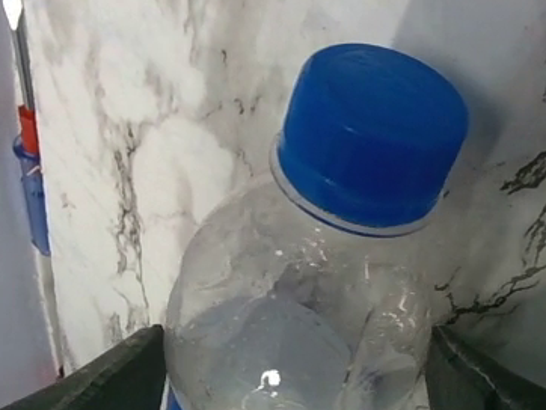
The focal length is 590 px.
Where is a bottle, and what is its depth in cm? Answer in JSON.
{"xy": [297, 320], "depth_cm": 11.7}
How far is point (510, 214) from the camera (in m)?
0.12
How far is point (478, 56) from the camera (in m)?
0.11
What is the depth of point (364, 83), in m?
0.10
